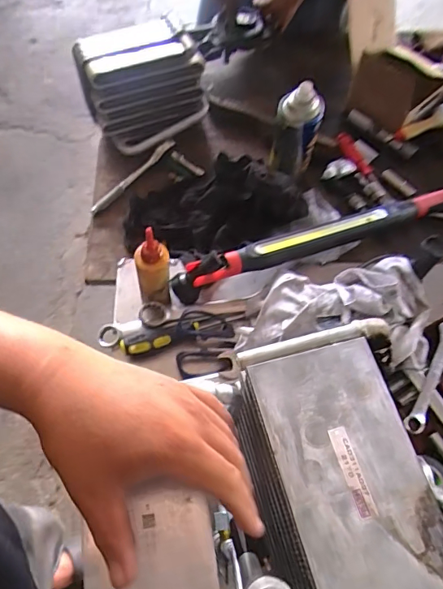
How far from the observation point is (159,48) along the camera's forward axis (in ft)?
2.514

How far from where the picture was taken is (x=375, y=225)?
720 mm

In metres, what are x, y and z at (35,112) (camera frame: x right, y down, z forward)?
(-0.731, -0.705, 1.822)

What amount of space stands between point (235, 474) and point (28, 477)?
1.171 m

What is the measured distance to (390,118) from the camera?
2.802 feet

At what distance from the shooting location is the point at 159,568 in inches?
11.36

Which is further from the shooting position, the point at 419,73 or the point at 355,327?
the point at 419,73

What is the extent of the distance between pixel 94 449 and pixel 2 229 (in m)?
1.555

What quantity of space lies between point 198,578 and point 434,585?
15.5 cm

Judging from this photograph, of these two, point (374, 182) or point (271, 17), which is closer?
point (374, 182)

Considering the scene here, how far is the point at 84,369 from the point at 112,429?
44 millimetres

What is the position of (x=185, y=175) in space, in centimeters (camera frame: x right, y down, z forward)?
(-6.4, -20.4, 81.6)

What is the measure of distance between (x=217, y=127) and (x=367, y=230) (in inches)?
13.84

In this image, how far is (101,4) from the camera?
2228 millimetres

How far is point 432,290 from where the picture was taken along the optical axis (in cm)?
68.7

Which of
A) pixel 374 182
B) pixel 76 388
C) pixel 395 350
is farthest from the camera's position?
pixel 374 182

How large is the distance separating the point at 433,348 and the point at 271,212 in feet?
1.024

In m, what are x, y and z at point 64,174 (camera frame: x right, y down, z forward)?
(-0.588, -0.440, 1.721)

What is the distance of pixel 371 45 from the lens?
34.67 inches

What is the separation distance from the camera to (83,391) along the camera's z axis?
10.40 inches

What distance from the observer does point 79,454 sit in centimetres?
25.5

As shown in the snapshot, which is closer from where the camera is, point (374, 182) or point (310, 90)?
point (310, 90)

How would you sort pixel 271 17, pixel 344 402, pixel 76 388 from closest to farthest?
pixel 76 388 → pixel 344 402 → pixel 271 17
